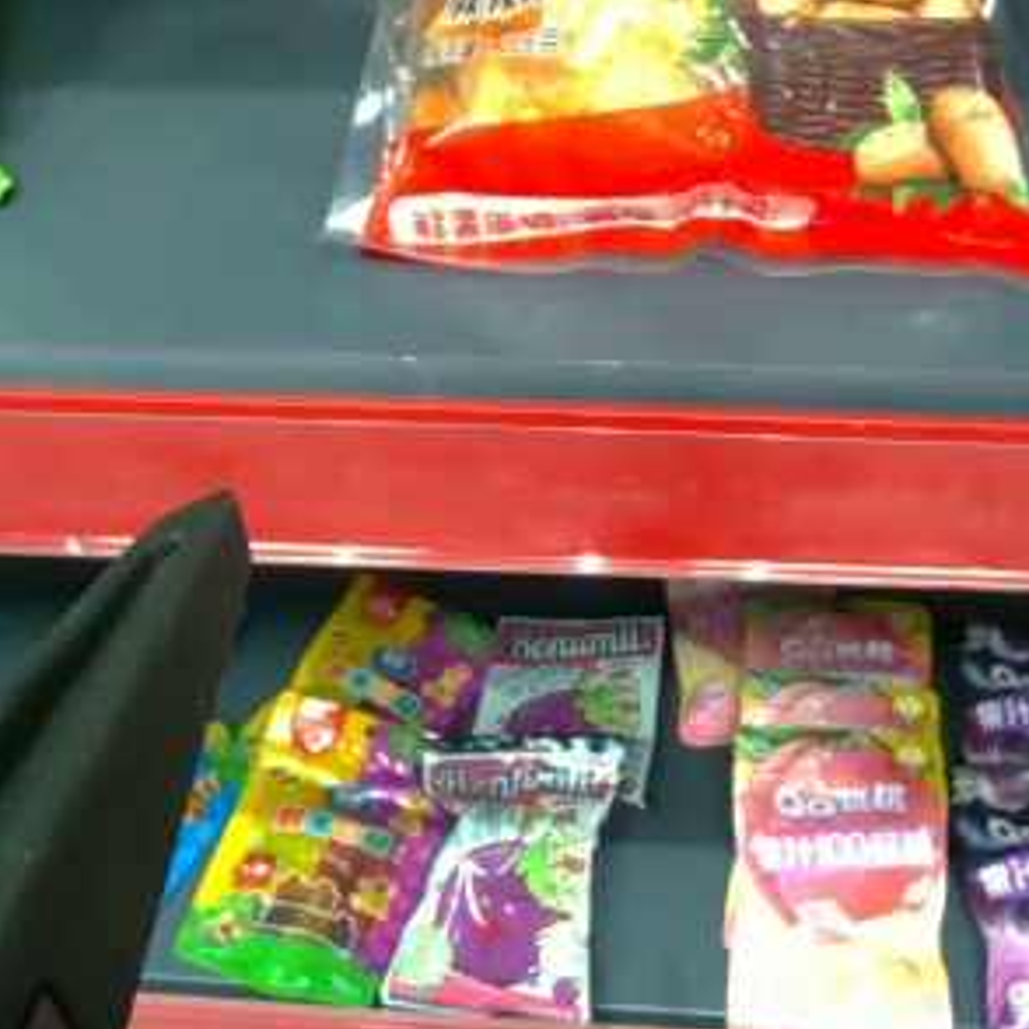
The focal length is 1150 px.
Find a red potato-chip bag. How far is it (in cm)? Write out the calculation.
Pixel: (649, 99)
Endpoints: (363, 91), (1014, 115)
Size in pixels = √((1014 - 363)² + (115 - 91)²) = 651 px
Real size ≈ 16.4 cm
Distance = focal length × real size / size in pixels = 1150 × 16.4 / 651 = 29.0 cm
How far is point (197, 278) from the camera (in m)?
0.290
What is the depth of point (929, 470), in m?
0.261
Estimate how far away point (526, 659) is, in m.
0.709
